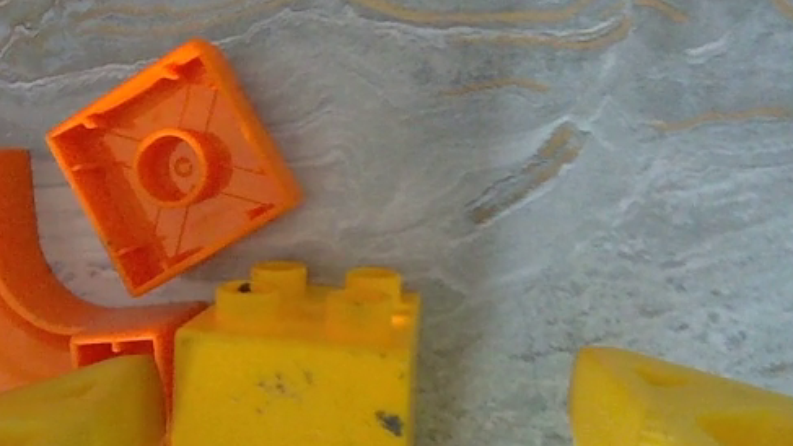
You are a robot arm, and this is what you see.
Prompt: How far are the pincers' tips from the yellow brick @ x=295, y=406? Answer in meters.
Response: 0.014

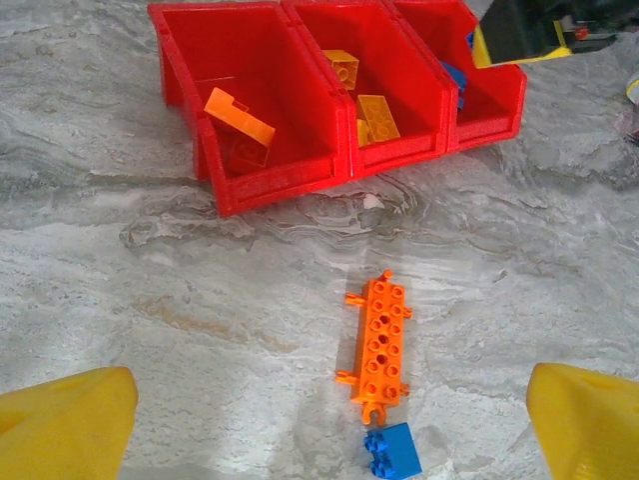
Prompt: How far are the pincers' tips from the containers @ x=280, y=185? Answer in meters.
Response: 0.248

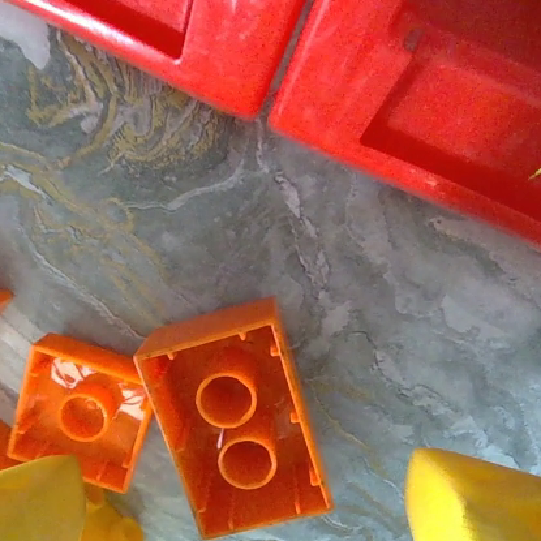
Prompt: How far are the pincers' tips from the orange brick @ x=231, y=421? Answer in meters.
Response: 0.020

